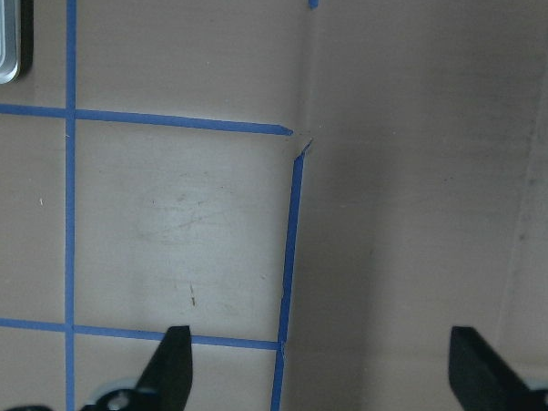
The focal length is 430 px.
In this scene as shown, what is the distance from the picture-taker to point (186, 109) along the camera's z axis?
1.427 feet

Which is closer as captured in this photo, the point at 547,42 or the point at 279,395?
the point at 547,42

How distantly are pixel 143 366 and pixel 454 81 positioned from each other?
45.9 centimetres

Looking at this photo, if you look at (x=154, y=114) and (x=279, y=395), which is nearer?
(x=154, y=114)

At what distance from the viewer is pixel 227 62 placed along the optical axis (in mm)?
424

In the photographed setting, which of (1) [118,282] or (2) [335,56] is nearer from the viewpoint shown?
(2) [335,56]

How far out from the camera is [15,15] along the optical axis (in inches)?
15.97

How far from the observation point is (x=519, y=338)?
48.3 centimetres

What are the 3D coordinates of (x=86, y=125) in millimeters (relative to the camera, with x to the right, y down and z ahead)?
(-193, -83, 441)

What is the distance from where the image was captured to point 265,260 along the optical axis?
46.5 centimetres

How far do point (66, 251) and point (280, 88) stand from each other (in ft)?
0.95

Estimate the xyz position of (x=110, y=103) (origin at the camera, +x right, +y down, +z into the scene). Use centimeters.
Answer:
(-16.7, -10.4, 43.6)

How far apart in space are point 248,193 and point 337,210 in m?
0.10

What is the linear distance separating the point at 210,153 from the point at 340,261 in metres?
0.18

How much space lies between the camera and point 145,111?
437 millimetres

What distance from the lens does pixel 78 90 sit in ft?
1.42

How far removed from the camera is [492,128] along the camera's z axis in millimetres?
431

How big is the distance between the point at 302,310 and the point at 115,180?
0.808ft

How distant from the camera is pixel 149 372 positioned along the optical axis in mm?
112

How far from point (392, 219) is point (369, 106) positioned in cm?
12.1

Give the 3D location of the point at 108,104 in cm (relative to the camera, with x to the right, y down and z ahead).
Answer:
(-16.9, -10.3, 43.6)
